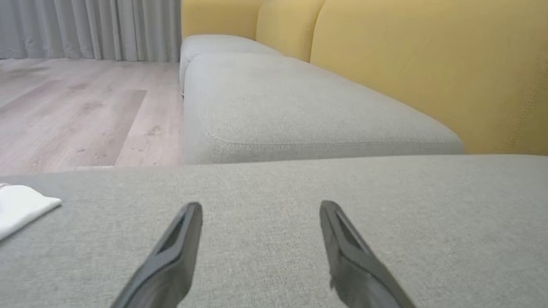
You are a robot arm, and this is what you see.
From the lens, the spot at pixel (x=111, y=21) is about 3.13 meters away.
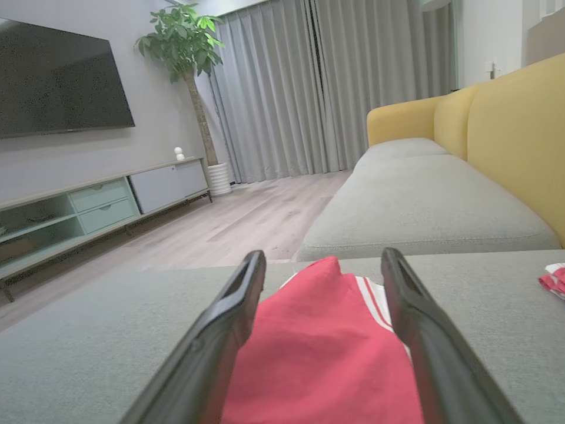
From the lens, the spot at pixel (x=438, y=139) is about 2.13 meters away.
